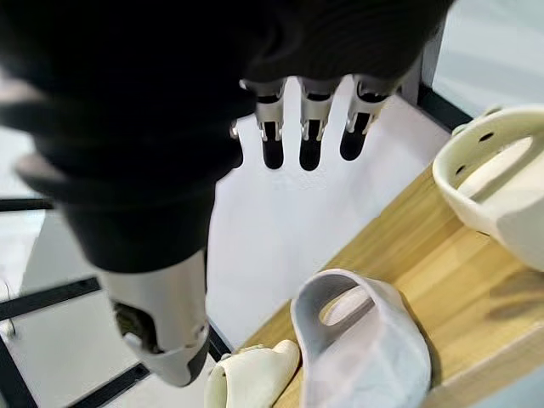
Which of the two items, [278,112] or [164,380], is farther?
[278,112]

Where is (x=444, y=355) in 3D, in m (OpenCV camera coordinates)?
(0.117, 0.088, 0.168)

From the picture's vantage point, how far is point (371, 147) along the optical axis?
397 mm

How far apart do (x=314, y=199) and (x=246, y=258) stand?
0.583ft

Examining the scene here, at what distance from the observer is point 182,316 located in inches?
3.03

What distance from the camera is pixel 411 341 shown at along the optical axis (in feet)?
0.562

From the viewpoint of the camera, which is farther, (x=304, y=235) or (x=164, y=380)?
(x=304, y=235)

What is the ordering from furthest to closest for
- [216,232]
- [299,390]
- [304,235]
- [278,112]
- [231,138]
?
1. [216,232]
2. [304,235]
3. [299,390]
4. [278,112]
5. [231,138]

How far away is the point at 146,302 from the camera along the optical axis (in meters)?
0.066

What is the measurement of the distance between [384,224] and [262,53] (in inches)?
13.10

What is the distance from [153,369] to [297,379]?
29.3cm

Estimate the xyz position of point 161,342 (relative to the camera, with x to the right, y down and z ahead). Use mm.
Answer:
(-29, 36, 77)

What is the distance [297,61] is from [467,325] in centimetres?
19.7

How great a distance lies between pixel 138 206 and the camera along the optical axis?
0.181 feet

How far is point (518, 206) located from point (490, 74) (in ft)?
0.848

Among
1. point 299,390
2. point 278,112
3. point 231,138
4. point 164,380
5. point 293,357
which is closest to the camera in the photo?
point 231,138

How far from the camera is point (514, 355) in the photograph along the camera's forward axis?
138 millimetres

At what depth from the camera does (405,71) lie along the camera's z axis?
7.8cm

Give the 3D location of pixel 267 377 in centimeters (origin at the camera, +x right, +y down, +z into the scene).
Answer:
(0.8, 19.5, 32.3)

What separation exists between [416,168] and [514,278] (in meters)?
0.227

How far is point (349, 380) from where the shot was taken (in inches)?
6.89

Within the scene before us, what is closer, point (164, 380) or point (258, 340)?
point (164, 380)

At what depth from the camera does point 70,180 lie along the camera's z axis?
0.052 m
